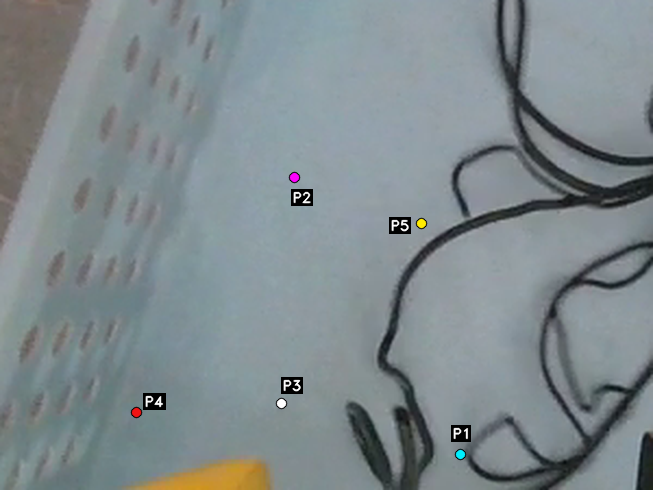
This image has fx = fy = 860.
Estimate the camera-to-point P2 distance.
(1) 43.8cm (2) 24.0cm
2
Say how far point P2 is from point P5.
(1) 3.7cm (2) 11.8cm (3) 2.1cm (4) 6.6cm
1
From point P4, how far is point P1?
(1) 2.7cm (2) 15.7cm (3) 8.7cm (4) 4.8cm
3
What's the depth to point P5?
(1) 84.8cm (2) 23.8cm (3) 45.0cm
2
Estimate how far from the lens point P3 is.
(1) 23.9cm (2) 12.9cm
1
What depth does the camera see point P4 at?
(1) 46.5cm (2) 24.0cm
2
